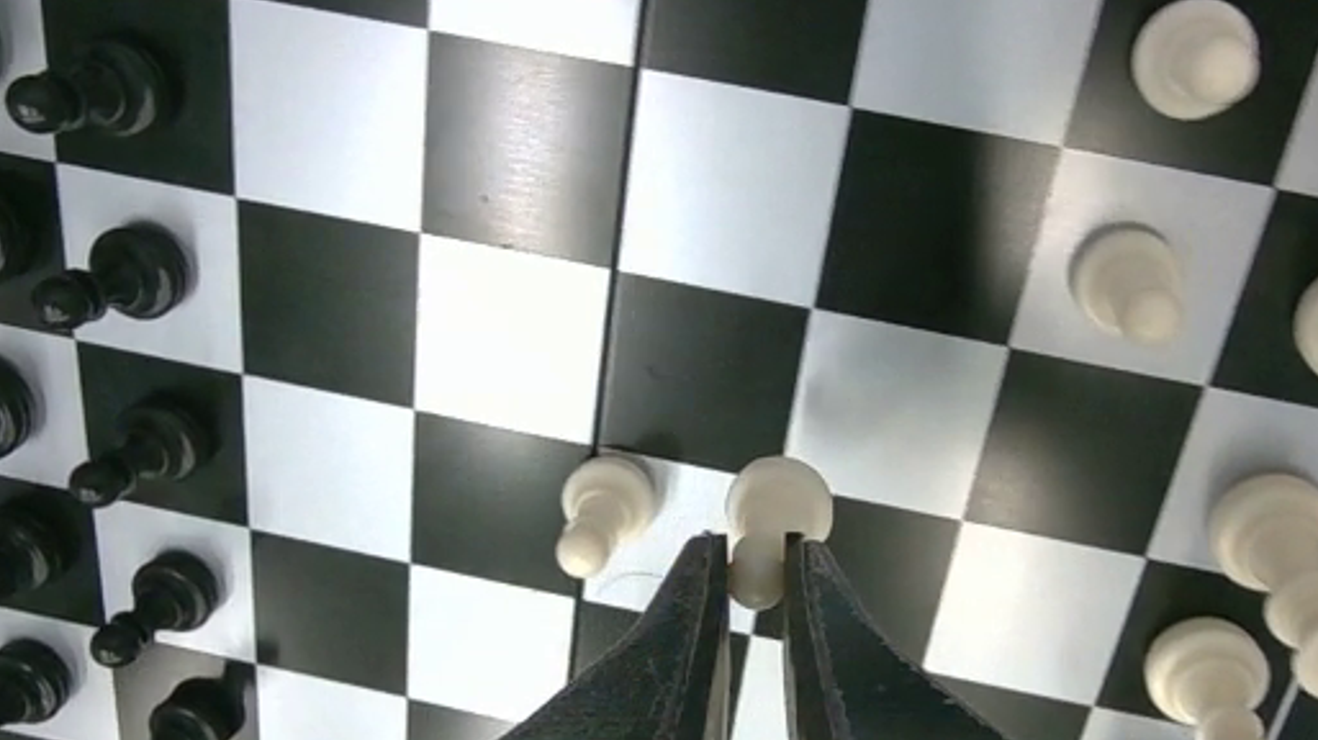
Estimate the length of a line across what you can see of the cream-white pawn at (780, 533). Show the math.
Real size ≈ 1.4 cm
Edge pixels: (730, 533), (828, 533)
Apparent size = 828 − 730 = 98 px
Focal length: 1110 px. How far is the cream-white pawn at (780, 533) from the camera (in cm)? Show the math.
Distance from the camera = focal length × real size / apparent size = 1110 × 1.4 / 98 = 15.9 cm
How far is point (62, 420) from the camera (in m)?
0.202
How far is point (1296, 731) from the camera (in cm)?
19.6
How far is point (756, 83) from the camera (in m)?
0.163
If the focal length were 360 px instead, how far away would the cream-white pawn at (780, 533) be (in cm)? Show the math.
Distance from the camera = focal length × real size / apparent size = 360 × 1.4 / 98 = 5.1 cm
